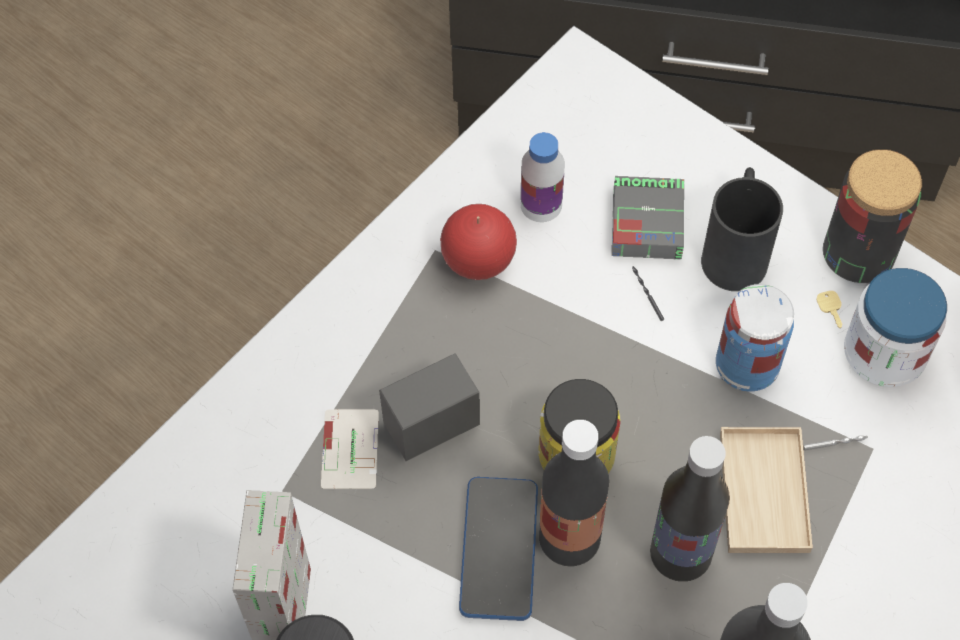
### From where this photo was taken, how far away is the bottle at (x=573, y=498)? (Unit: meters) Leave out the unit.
1.49

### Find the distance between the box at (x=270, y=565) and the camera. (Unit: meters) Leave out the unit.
1.43

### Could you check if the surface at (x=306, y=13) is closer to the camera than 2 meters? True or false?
False

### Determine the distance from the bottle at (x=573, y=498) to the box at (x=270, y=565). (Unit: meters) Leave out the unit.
0.27

